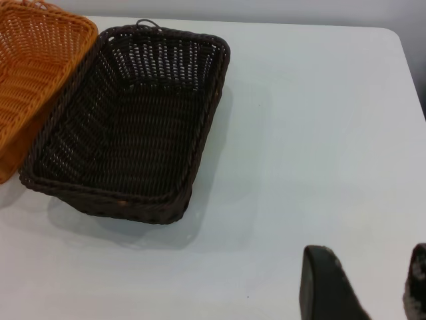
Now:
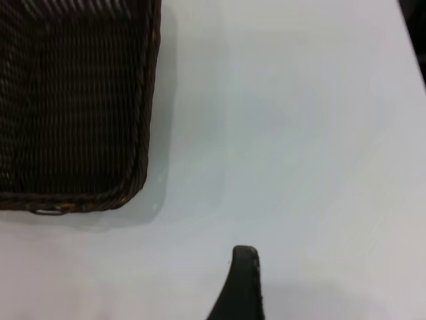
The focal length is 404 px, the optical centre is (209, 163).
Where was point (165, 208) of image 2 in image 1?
[199, 238]
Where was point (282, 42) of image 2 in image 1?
[321, 123]
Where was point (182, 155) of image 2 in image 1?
[221, 197]
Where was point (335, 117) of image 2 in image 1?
[364, 188]
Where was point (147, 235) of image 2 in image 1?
[179, 259]
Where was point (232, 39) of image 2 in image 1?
[279, 115]
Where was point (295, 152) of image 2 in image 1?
[324, 210]
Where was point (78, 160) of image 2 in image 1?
[133, 187]
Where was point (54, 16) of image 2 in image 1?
[138, 80]
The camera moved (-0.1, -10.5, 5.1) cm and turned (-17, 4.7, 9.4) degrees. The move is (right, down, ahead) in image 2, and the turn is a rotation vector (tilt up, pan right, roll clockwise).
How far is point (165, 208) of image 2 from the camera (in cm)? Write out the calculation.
Match in image 1: (199, 238)
Lens distortion: small
Without the rotation = (199, 238) rotated by (17, -4.7, -9.4) degrees = (168, 121)
Shift in y = 121 - 208 = -87 px
Pixels from centre = 121 - 163 = -42 px
Depth = (focal length * move down - pixels from centre * move ahead) / shift = (404 * (-10.5) - (-42) * 5.1) / (-87) = (-4242 - (-214.2)) / (-87) = -4027.8 / (-87) = 46.3 cm
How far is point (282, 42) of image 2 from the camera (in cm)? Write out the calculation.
Match in image 1: (321, 123)
Lens distortion: small
Without the rotation = (321, 123) rotated by (17, -4.7, -9.4) degrees = (275, -20)
Shift in y = -20 - 42 = -62 px
Pixels from centre = -20 - 163 = -183 px
Depth = (focal length * move down - pixels from centre * move ahead) / shift = (404 * (-10.5) - (-183) * 5.1) / (-62) = (-4242 - (-933.3)) / (-62) = -3308.7 / (-62) = 53.4 cm
